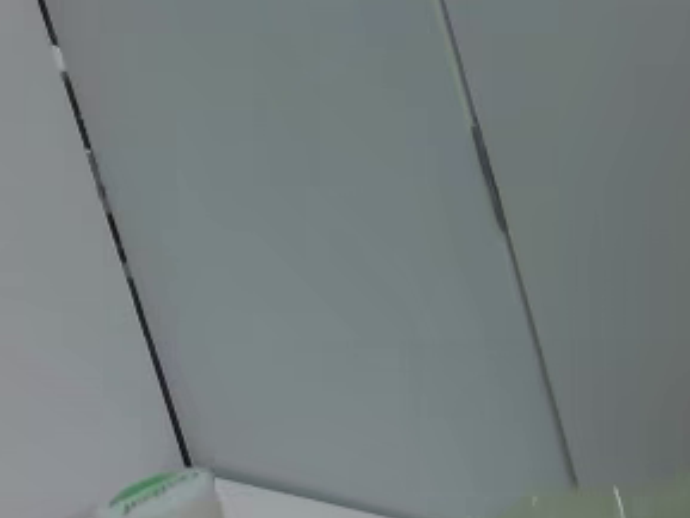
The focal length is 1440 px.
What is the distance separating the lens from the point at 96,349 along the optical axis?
0.984 meters

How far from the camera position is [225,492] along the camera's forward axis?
0.939m

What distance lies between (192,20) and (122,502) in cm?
46.2

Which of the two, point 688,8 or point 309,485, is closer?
point 688,8

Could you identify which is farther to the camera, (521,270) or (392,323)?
(392,323)

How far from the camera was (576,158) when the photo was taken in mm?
591

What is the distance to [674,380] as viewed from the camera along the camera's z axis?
1.943ft

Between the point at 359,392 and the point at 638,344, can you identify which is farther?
the point at 359,392

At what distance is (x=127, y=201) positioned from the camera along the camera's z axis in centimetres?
95.6

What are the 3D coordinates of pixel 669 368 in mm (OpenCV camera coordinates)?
(133, 45, 592)

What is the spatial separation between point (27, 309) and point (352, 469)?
0.256m

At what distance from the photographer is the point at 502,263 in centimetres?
65.6

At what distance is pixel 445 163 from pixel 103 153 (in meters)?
0.362

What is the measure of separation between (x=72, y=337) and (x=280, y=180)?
0.251 m

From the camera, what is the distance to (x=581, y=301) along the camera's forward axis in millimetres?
622

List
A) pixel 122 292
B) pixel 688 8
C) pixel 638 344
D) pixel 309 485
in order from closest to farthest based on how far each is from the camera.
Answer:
pixel 688 8 < pixel 638 344 < pixel 309 485 < pixel 122 292

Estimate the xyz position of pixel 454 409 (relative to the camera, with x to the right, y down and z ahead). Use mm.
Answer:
(55, 75, 730)

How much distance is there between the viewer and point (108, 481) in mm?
987

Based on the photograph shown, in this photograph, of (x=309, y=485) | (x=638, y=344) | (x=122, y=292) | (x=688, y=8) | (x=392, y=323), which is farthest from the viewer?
(x=122, y=292)

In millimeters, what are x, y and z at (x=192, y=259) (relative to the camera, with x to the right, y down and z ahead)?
(-95, 0, 909)

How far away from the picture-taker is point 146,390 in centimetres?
100.4

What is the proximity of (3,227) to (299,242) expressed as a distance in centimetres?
24.5

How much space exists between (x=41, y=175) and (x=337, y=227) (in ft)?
0.930
